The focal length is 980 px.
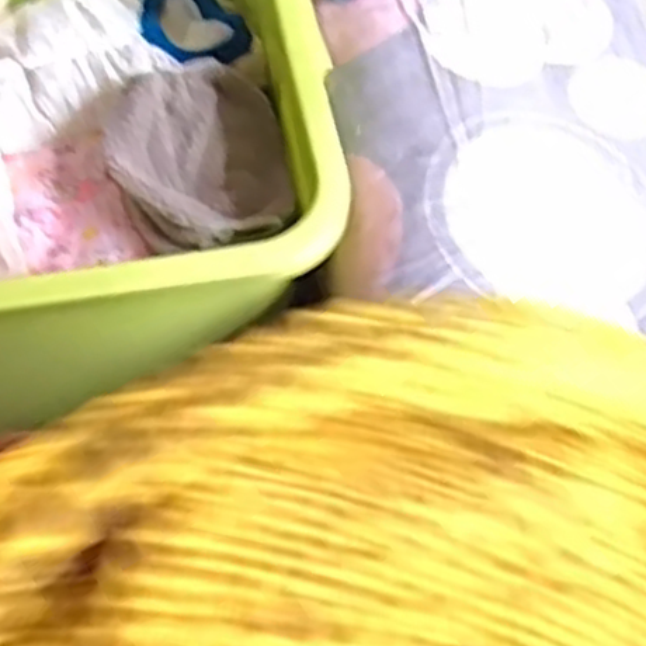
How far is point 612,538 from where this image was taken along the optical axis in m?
0.296

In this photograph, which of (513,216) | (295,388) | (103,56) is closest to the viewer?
(295,388)

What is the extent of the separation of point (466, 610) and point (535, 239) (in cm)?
42.7

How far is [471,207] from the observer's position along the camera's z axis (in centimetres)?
67.8

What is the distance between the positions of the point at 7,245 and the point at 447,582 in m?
0.518

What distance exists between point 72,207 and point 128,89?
0.107 metres

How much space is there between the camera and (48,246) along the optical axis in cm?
77.2

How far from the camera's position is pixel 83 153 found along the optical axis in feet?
2.624

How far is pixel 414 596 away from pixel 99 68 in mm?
653

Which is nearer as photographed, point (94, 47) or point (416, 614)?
point (416, 614)

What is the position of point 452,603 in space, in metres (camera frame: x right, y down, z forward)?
(0.035, 0.077, 0.279)

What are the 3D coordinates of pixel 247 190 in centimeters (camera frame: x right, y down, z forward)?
(-5.8, -10.2, 74.1)

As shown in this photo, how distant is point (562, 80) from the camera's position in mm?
739

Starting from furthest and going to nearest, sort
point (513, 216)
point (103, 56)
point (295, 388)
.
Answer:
point (103, 56) → point (513, 216) → point (295, 388)

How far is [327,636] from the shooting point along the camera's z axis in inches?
10.84

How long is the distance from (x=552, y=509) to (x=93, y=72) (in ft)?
2.111

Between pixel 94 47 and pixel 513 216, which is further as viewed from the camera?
pixel 94 47

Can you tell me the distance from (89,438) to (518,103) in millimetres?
544

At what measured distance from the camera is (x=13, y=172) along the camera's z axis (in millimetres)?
800

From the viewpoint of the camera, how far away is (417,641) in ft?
0.918

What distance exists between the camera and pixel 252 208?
28.85 inches

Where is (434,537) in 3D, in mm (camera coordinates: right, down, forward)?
(30, 58, 274)
